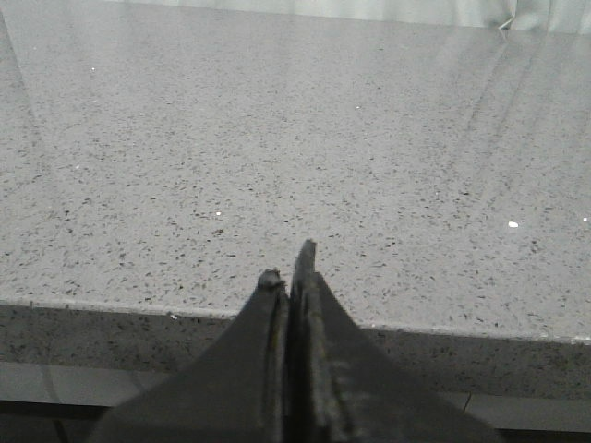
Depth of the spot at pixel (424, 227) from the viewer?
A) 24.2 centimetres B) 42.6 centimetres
A)
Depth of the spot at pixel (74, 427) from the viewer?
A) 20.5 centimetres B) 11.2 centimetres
A)
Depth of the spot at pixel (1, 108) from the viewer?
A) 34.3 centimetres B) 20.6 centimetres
A)
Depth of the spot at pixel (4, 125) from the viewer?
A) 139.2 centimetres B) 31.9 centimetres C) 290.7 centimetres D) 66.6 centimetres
B)
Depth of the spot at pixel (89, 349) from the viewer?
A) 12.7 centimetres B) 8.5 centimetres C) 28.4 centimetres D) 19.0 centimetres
D)
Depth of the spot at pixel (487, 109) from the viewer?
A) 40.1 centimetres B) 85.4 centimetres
A)
